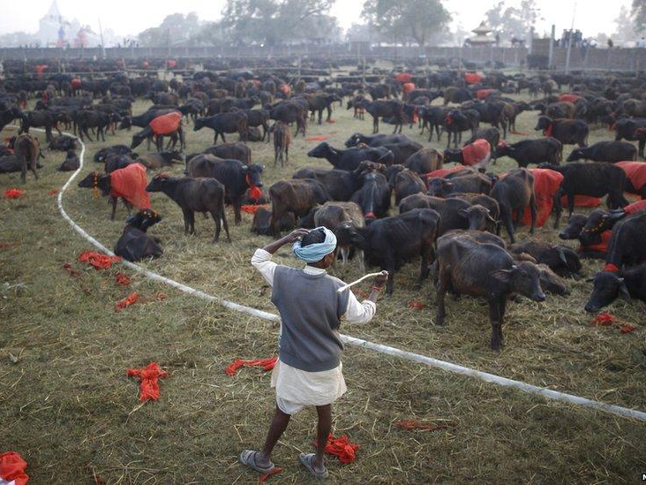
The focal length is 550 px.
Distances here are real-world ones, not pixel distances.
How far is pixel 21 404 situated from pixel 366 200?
688cm

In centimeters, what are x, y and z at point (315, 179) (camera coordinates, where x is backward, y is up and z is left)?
(-1166, 134, 16)

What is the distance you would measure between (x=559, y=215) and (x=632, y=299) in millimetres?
5057

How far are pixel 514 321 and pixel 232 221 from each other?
22.2 feet

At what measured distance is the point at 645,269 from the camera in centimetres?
621

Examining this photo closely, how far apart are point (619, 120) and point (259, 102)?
17.7 m

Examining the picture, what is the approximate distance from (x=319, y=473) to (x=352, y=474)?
303 mm

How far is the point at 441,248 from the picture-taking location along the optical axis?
7.38 m

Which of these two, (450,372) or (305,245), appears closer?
(305,245)

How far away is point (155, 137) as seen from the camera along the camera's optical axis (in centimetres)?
1886

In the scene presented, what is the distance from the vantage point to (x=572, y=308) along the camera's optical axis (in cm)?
757

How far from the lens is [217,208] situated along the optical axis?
1046cm

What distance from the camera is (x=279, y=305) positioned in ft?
13.1

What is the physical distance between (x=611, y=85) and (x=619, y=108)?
402 inches

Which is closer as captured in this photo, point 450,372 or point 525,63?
point 450,372

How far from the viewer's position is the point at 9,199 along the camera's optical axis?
13509 millimetres

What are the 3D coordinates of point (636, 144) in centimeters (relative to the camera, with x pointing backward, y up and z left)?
(-1971, 359, -1150)

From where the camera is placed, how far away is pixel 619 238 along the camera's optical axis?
8.08 metres

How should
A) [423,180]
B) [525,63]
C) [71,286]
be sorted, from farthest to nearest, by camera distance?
[525,63]
[423,180]
[71,286]

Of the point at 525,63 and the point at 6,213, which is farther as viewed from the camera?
the point at 525,63

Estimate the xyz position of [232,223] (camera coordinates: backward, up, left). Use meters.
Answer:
(-11.82, 0.40, 1.94)

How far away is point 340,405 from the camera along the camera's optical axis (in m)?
5.58

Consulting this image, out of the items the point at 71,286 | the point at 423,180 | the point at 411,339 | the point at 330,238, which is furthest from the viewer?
the point at 423,180
